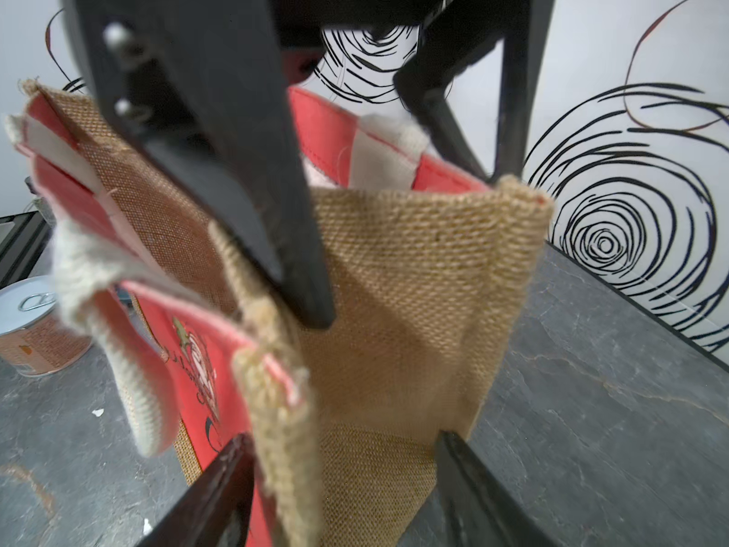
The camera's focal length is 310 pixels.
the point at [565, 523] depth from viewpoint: 22 cm
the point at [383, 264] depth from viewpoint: 8 cm
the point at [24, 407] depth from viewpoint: 27 cm
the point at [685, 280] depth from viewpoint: 37 cm
